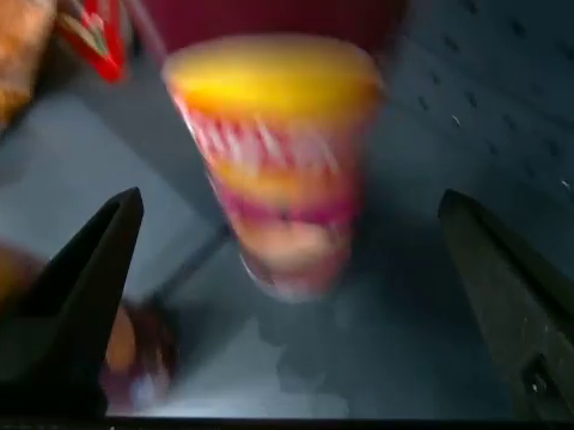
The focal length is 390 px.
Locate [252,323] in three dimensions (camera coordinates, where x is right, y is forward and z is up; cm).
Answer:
(-2.0, 22.4, -6.2)

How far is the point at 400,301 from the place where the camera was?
0.225 m

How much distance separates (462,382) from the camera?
20.9 centimetres

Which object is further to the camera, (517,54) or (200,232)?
(200,232)

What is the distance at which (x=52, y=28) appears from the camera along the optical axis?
279mm

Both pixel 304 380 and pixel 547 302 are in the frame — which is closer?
pixel 547 302

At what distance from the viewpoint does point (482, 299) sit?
0.105 m

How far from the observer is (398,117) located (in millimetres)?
275

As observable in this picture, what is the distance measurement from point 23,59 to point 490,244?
310 mm

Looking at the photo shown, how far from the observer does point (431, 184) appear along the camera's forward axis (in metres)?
0.254

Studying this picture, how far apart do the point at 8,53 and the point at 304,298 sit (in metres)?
0.254

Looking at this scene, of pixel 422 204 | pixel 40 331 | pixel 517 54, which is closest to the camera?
pixel 40 331

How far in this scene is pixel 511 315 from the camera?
0.093 meters

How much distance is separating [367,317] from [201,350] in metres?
0.094

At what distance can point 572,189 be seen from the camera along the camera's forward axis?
0.755ft

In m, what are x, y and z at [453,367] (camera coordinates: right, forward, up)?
(0.086, 0.212, -0.079)

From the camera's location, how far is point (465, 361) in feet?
0.699

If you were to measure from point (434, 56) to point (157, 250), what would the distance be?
0.202 meters

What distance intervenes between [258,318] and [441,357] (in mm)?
99

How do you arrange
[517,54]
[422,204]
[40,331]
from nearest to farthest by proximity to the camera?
[40,331]
[517,54]
[422,204]

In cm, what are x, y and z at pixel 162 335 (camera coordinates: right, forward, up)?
(-6.9, 21.2, -6.6)

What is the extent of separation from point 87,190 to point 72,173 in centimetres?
2.0

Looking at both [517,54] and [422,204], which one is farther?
[422,204]
